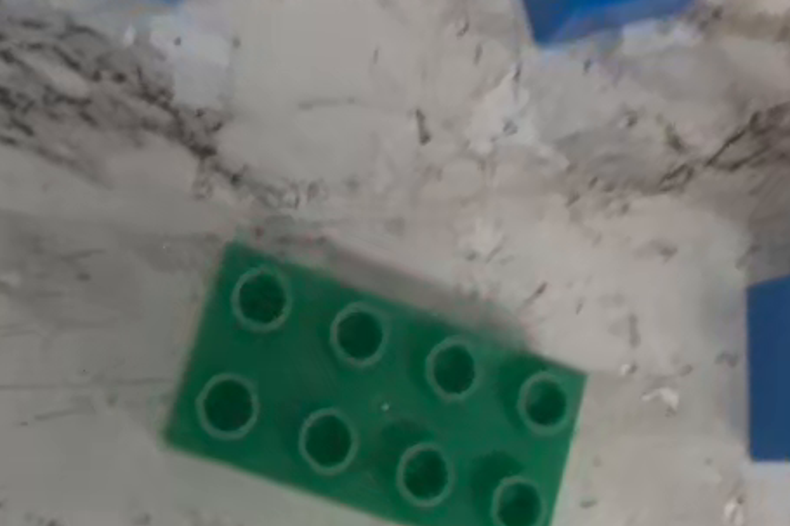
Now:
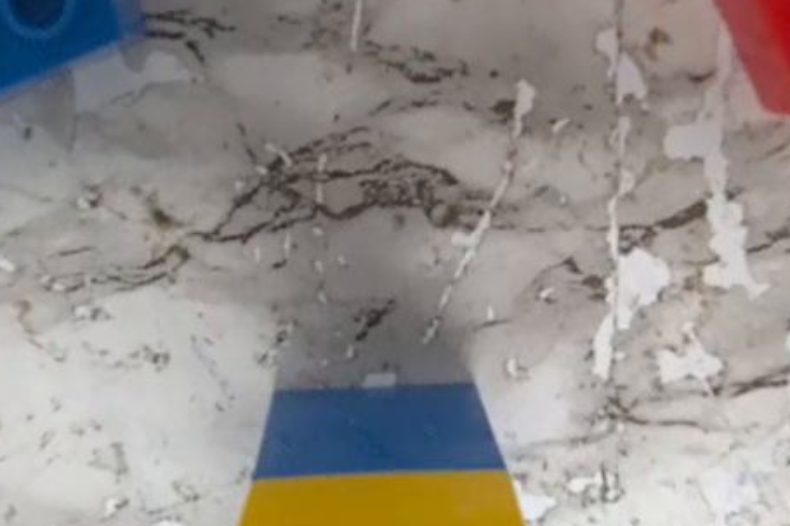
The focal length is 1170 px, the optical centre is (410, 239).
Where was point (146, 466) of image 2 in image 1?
[653, 338]
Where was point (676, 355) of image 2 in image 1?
out of view
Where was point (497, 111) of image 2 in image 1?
out of view
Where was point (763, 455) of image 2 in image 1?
out of view
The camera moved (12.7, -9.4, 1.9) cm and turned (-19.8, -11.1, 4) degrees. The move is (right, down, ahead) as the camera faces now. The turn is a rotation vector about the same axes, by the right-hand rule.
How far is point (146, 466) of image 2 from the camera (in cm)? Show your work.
Match in image 1: (653, 338)
Lens distortion: small, but non-square pixels can throw off triangulation
Depth ≈ 18.2 cm
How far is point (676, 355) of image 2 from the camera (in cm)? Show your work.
Match in image 1: out of view, so can't triangulate
Depth ≈ 18.5 cm
